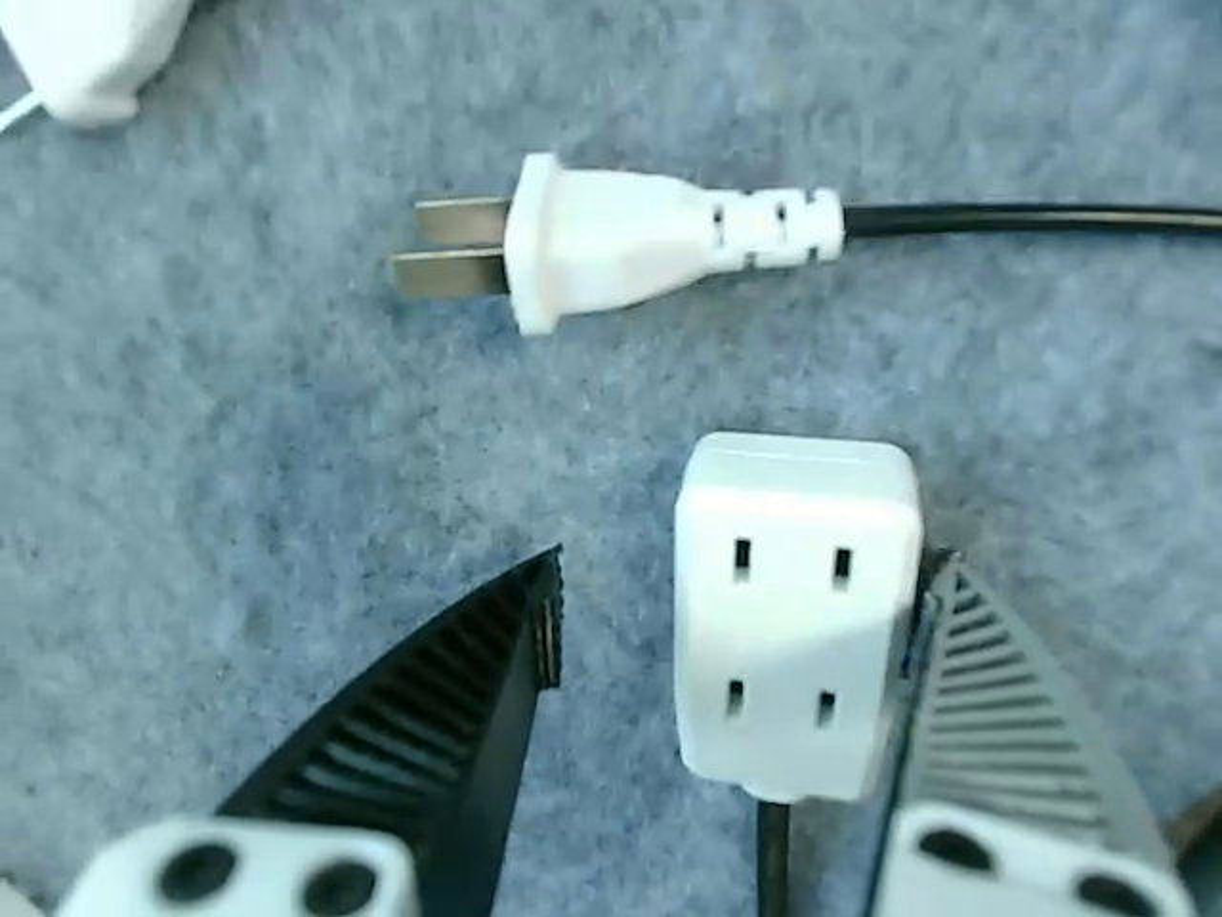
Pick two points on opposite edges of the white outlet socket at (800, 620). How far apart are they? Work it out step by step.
Actual size ~ 3.4 cm
Edge pixels: (675, 611), (907, 628)
Apparent size = sqrt((907 - 675)**2 + (628 - 611)**2) = 233 px
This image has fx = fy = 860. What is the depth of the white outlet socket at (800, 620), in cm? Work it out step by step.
Depth = focal length * actual size / apparent size = 860 * 3.4 / 233 = 12.5 cm
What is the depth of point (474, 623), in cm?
11.5
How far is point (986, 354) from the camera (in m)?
0.121
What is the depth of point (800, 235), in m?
0.117
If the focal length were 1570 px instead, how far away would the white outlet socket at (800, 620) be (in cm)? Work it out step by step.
Depth = focal length * actual size / apparent size = 1570 * 3.4 / 233 = 22.9 cm
